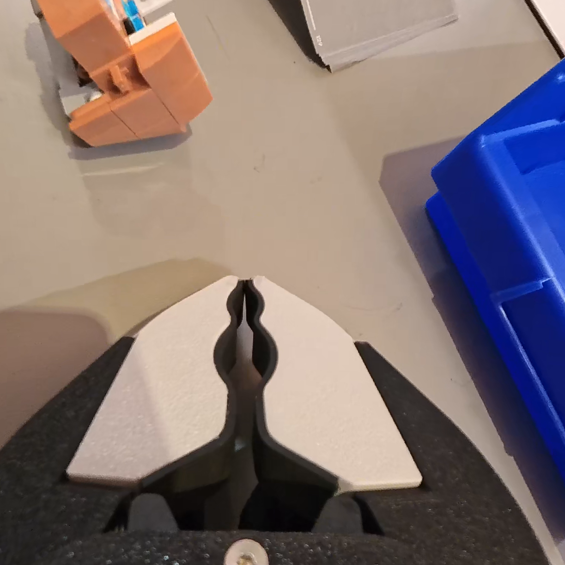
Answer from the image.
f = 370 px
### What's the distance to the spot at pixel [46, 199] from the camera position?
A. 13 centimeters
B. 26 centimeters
A. 13 centimeters

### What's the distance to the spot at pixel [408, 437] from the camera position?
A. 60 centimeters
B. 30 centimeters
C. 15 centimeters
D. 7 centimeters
D. 7 centimeters

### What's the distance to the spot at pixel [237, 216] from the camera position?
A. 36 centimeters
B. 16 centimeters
B. 16 centimeters

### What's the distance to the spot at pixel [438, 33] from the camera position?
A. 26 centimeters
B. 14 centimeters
A. 26 centimeters

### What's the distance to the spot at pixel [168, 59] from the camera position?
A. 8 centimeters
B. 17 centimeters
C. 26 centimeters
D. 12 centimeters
D. 12 centimeters

